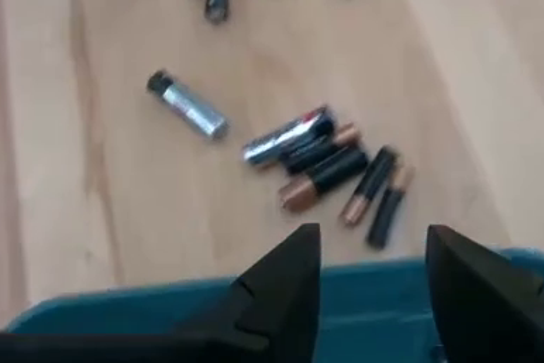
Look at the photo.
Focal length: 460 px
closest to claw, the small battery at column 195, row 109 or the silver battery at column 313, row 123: The silver battery.
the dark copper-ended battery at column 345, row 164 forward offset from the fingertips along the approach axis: 4.6 inches.
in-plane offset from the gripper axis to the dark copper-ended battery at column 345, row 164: 0.2 inches left and 1.0 inches down.
